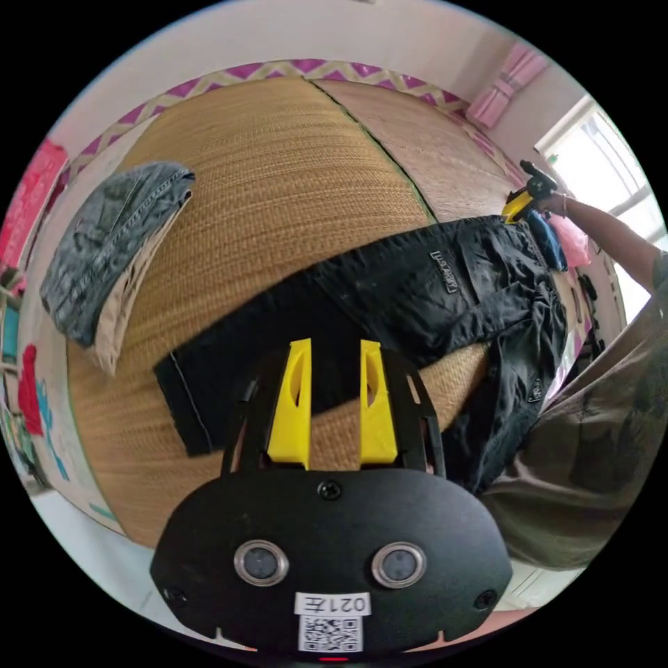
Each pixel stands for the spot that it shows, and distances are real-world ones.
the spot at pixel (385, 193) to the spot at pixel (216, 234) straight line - 334 millimetres
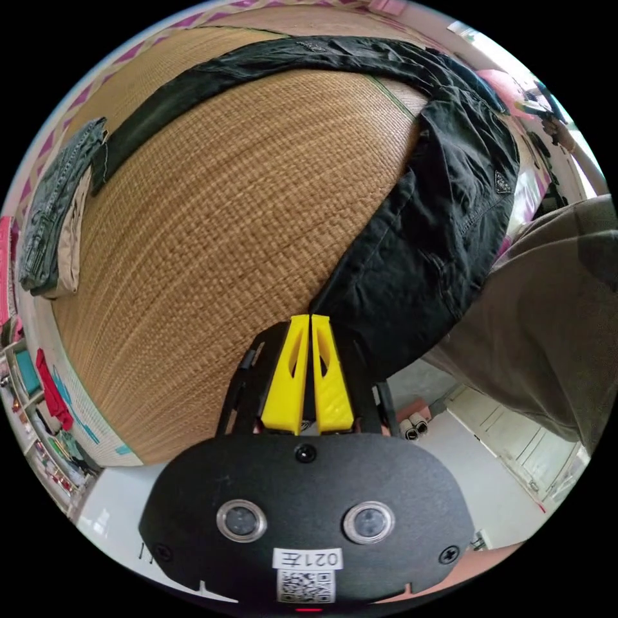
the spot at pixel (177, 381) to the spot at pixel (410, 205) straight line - 396 millimetres
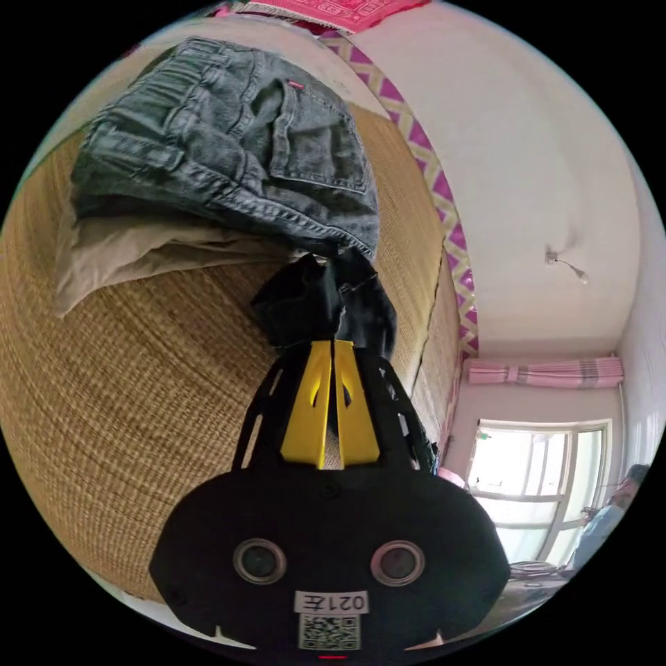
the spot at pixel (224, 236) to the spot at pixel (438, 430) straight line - 1355 millimetres
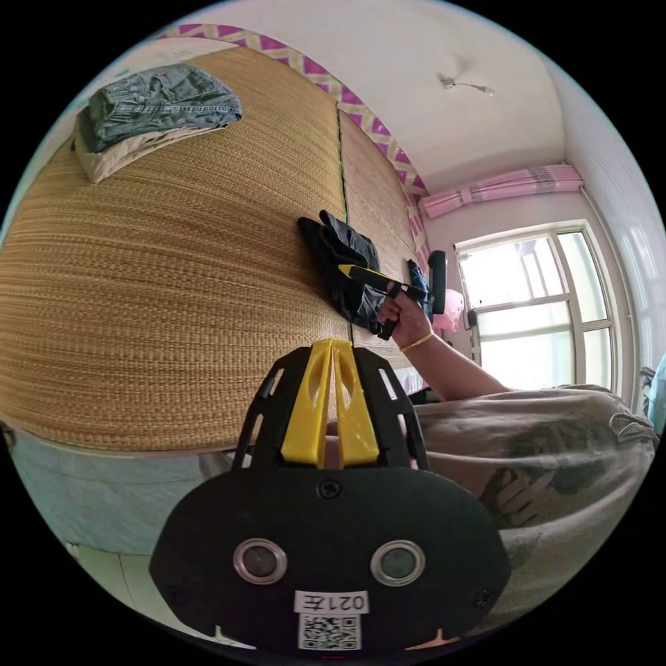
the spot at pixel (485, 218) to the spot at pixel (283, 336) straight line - 2317 millimetres
